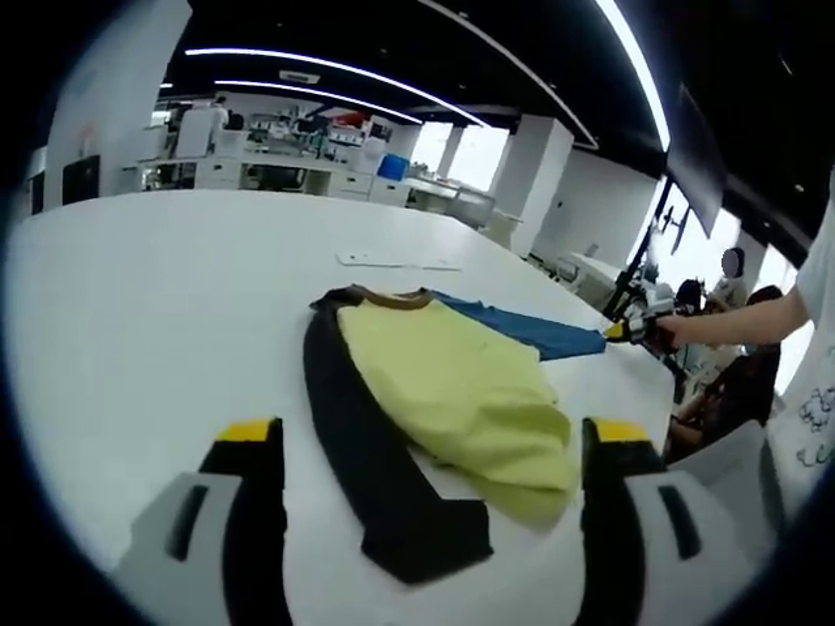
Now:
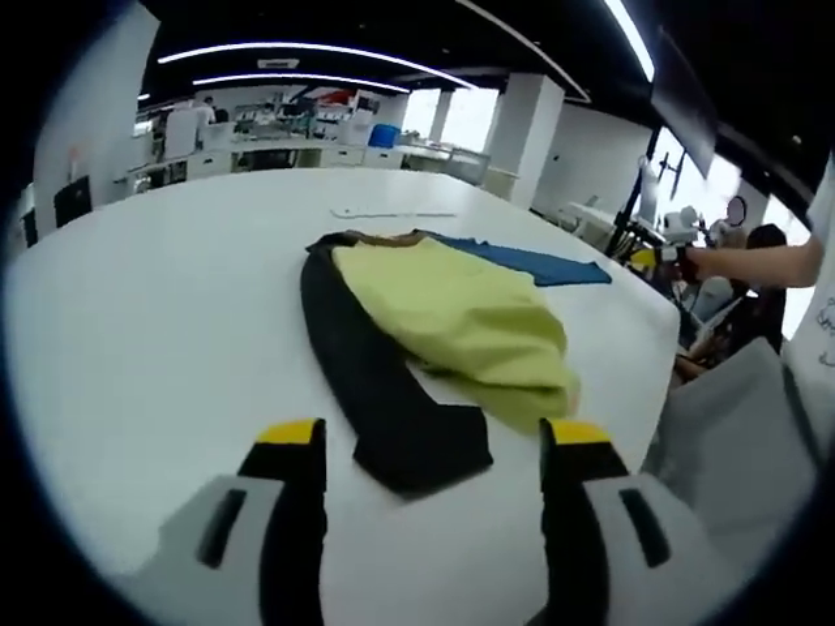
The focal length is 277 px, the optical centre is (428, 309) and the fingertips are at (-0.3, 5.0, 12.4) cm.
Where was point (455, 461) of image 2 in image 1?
[457, 551]
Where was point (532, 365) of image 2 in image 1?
[538, 466]
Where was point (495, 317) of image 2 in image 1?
[504, 414]
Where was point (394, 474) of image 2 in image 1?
[398, 558]
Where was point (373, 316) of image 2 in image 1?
[380, 401]
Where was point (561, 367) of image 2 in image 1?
[564, 466]
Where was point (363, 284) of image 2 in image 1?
[370, 363]
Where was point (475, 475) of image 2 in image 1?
[476, 564]
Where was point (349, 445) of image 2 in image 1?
[355, 535]
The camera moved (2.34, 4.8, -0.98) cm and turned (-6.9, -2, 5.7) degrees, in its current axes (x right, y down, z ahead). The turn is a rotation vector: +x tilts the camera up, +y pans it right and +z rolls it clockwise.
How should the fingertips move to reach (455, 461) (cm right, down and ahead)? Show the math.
In image 1: (457, 551)
Lens distortion: too large to triangulate
Depth ≈ 16.1 cm
Right of the camera ≈ 1.8 cm
Down from the camera ≈ 10.0 cm
Offset = (right, down, depth) − fingertips = (1.8, 10.0, 16.1) − (-0.3, 5.0, 12.4) = (2.1, 5.0, 3.7) cm
Between the fingers? no
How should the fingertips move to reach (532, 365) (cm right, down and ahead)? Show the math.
In image 1: (538, 466)
Lens distortion: too large to triangulate
Depth ≈ 19.8 cm
Right of the camera ≈ 8.0 cm
Down from the camera ≈ 4.3 cm
Offset = (right, down, depth) − fingertips = (8.0, 4.3, 19.8) − (-0.3, 5.0, 12.4) = (8.3, -0.7, 7.4) cm
Between the fingers? no
